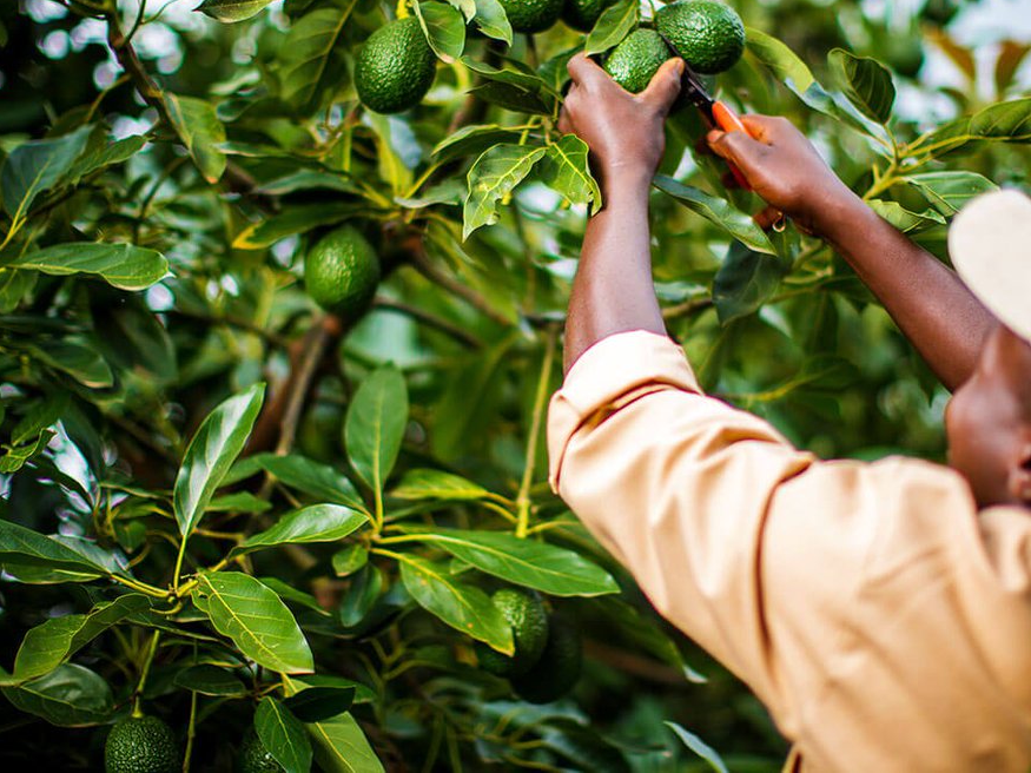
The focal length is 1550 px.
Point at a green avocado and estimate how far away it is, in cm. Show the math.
Position in the image: (395, 67)
Opposite edges: (377, 111), (412, 18)
Apparent size = √((412 - 377)² + (111 - 18)²) = 99 px
Actual size ≈ 9.0 cm
Depth = focal length · actual size / apparent size = 1550 · 9.0 / 99 = 140.9 cm
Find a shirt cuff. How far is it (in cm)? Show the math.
Position in the image: (612, 384)
Opposite edges: (548, 431), (674, 342)
Apparent size = √((674 - 548)² + (431 - 342)²) = 154 px
Actual size ≈ 11.5 cm
Depth = focal length · actual size / apparent size = 1550 · 11.5 / 154 = 115.7 cm
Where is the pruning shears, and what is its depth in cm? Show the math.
Position in the image: (727, 125)
Opposite edges: (665, 37), (779, 230)
Apparent size = √((779 - 665)² + (230 - 37)²) = 224 px
Actual size ≈ 19.9 cm
Depth = focal length · actual size / apparent size = 1550 · 19.9 / 224 = 137.7 cm
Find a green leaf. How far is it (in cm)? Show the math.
Position in the image: (524, 561)
Opposite edges: (410, 534), (618, 589)
Apparent size = √((618 - 410)² + (589 - 534)²) = 215 px
Actual size ≈ 19.6 cm
Depth = focal length · actual size / apparent size = 1550 · 19.6 / 215 = 141.3 cm
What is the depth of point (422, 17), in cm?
136.6
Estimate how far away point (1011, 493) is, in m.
1.072
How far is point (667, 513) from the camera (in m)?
1.093
